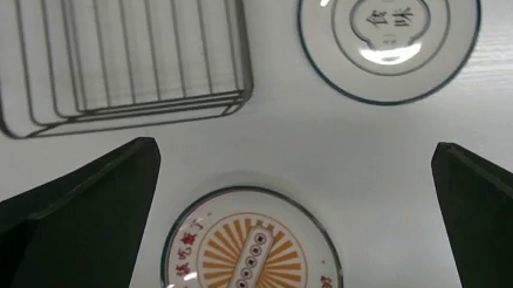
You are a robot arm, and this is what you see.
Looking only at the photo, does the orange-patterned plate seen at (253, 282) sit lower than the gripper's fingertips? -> yep
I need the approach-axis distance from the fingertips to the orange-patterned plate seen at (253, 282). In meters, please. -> 0.084
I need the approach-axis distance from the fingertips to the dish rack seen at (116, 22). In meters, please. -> 0.314
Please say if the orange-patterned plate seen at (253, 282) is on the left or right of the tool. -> left
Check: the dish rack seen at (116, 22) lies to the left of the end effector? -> yep
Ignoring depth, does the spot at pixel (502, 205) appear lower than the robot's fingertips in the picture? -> yep
